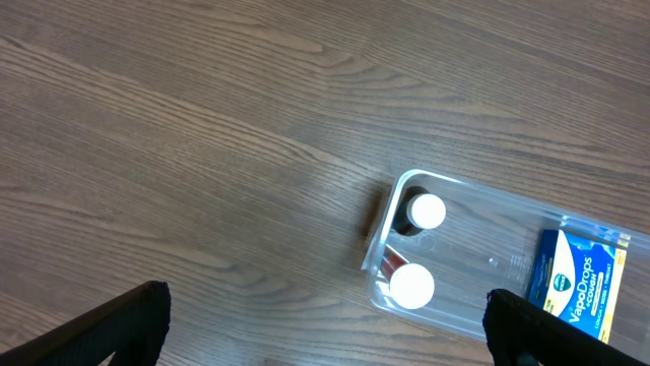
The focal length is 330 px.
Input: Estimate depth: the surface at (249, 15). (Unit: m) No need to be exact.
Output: It's roughly 0.40 meters from the lens.
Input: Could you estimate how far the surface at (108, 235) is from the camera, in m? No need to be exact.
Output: It's about 0.38 meters away.
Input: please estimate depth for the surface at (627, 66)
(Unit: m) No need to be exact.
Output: Depth: 0.41 meters.
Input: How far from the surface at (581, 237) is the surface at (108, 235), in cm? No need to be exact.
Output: About 54 centimeters apart.
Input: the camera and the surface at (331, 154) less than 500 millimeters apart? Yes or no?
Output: yes
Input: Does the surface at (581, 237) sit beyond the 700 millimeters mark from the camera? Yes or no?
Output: no
